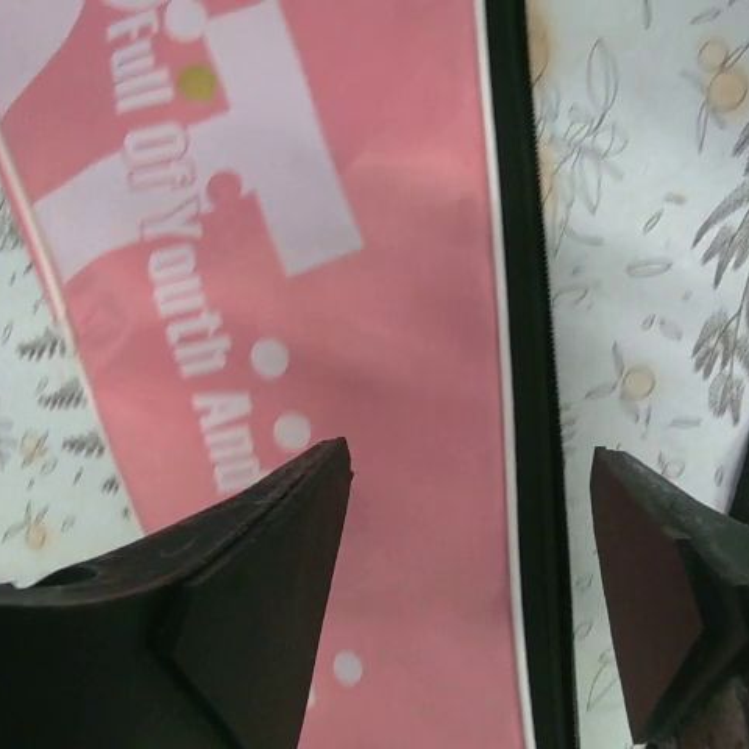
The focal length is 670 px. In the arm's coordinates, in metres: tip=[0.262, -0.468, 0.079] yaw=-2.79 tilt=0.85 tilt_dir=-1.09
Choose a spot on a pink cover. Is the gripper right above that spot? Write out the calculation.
Pink cover: pixel (326, 312)
Going straight down, the gripper lands at: (494, 439)
Offset right in the image ≈ -0.049 m
Offset up in the image ≈ 0.037 m
Image right, in the arm's axes = (cos(yaw), sin(yaw)) = (cos(-2.79), sin(-2.79)) = (-0.939, -0.344)
Image up, in the arm's axes = (-sin(yaw), cos(yaw)) = (0.344, -0.939)
Move = offset right * image right + offset up * image up = -0.049 * (-0.939, -0.344) + 0.037 * (0.344, -0.939) = (0.059, -0.018) m
Target = tip + move = (0.262, -0.468) + (0.059, -0.018) = (0.321, -0.486) m
Length of the move = sqrt(0.059^2 + (-0.018)^2) = 0.062 m
Lined up (within 0.02 m)? 0.062 >= 0.02, so no
